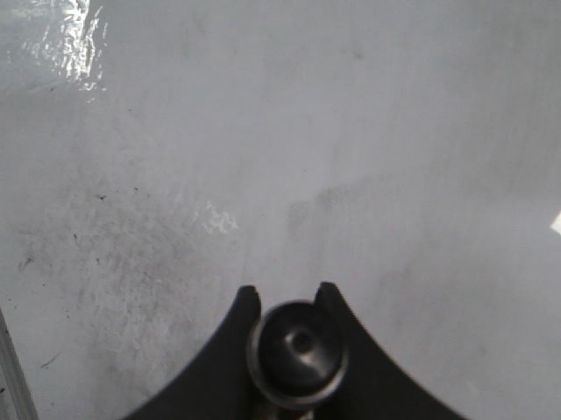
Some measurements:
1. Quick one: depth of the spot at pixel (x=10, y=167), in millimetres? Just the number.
293
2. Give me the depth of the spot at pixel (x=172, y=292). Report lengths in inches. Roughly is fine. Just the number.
9
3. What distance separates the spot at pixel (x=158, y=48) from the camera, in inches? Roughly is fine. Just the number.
12
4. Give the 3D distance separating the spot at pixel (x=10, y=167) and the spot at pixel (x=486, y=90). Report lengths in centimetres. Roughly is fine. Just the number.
30
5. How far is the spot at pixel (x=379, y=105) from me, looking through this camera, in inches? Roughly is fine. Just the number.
9
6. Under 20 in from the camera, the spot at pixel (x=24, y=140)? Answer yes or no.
yes
